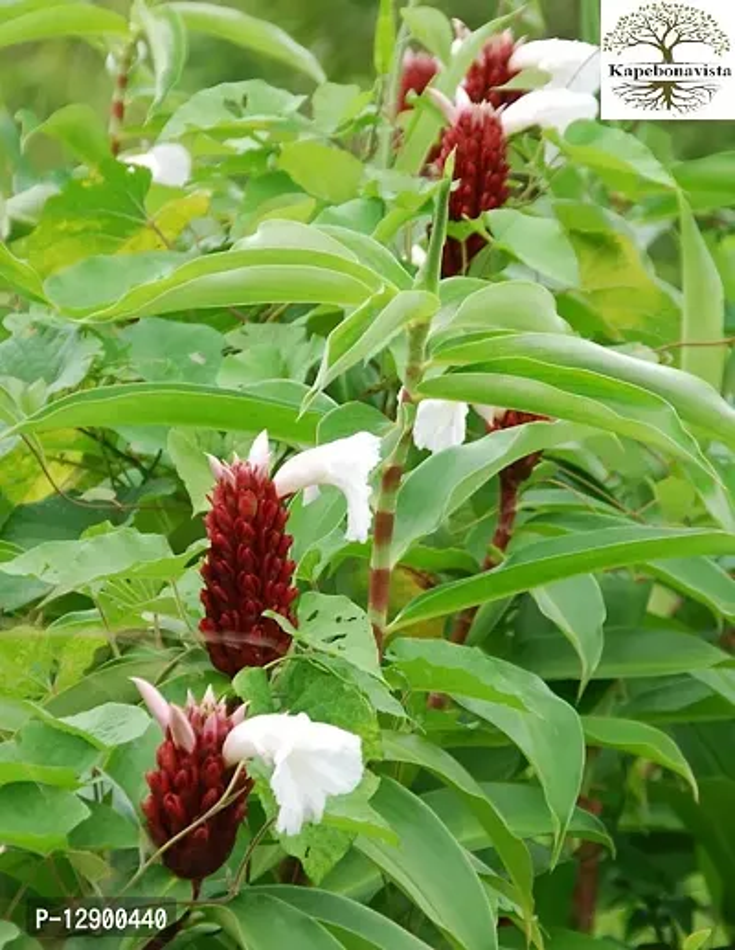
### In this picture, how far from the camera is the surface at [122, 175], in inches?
Depth: 80.5 inches.

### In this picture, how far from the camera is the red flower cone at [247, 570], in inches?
Depth: 60.7 inches.

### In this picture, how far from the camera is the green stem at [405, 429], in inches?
Depth: 62.4 inches.

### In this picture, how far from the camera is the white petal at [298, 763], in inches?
Depth: 56.1 inches.

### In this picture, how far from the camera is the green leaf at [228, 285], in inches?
Depth: 60.1 inches.

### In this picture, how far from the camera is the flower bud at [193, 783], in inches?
Depth: 58.4 inches.

